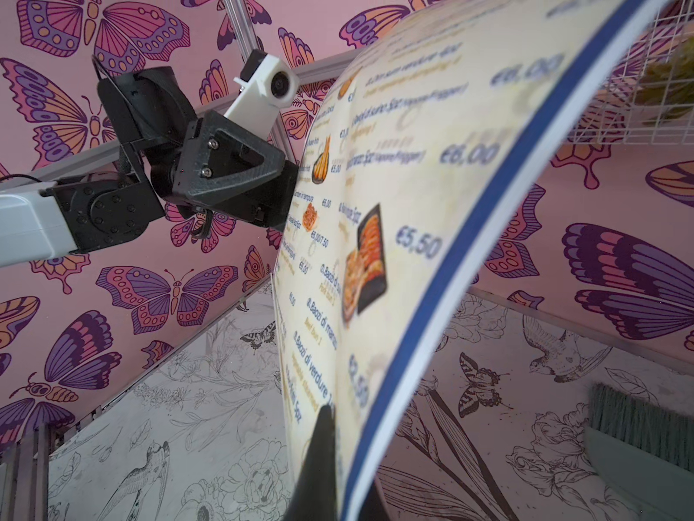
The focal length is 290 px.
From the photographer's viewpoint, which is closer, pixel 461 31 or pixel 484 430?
pixel 461 31

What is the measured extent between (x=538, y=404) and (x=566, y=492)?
0.299ft

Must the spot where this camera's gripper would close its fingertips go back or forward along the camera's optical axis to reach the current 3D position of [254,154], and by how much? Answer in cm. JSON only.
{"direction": "forward", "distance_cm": 14.0}

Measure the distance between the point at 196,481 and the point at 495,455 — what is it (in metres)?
0.41

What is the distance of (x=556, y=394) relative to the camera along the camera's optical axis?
1.322 feet

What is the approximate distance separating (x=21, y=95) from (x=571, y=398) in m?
0.92

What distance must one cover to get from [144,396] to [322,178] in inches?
25.18

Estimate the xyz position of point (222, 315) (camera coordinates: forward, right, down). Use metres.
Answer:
(0.712, -0.310, 0.126)

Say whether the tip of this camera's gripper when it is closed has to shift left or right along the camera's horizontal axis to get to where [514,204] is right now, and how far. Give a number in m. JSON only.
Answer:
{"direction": "right", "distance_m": 0.032}

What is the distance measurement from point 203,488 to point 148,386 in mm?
272

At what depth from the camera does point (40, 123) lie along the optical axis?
1.534 feet

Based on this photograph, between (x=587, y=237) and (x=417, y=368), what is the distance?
48.0 cm

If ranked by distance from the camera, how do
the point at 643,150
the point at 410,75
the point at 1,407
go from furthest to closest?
1. the point at 1,407
2. the point at 643,150
3. the point at 410,75

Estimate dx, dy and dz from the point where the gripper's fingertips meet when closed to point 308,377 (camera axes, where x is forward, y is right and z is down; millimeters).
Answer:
(15, -11, -8)

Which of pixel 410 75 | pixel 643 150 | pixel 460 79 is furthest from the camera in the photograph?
pixel 643 150

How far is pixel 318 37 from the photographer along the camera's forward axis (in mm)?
533

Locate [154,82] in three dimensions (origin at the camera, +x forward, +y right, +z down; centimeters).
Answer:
(25.3, -17.3, -14.9)

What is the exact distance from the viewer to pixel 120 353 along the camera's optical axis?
2.095ft

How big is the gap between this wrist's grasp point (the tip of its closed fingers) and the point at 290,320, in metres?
0.06

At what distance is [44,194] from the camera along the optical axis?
23.3 centimetres

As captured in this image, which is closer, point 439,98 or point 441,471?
point 439,98

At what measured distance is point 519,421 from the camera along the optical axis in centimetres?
38.8

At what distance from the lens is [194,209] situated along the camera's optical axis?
0.878ft

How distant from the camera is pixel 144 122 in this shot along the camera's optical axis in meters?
0.26

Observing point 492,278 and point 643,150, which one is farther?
point 492,278

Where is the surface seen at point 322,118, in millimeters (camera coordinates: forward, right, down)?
(180, -15, -82)

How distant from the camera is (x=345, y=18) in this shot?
48.1cm
